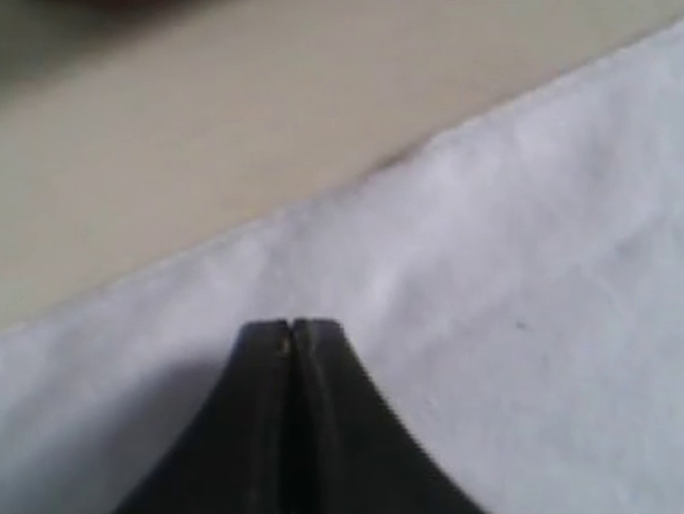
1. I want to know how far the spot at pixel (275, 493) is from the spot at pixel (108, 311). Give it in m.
0.054
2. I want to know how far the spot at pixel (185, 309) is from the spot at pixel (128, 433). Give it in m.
0.018
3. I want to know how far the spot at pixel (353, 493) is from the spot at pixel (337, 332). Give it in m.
0.037
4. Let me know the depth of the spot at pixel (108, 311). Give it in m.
0.125
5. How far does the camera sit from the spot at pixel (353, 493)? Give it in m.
0.079
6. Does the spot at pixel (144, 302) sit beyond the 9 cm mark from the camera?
yes
